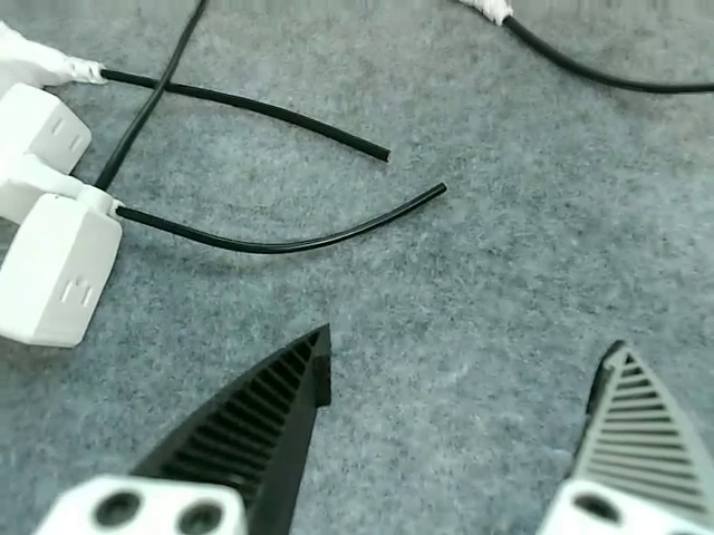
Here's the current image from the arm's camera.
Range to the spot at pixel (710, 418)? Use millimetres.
162 millimetres
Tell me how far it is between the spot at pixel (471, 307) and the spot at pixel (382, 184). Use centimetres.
5.9 centimetres
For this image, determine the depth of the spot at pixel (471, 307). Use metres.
0.178 metres
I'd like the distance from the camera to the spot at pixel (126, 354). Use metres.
0.177 metres
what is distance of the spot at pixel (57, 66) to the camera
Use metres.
0.207 metres
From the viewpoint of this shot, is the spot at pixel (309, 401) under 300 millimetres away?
Yep
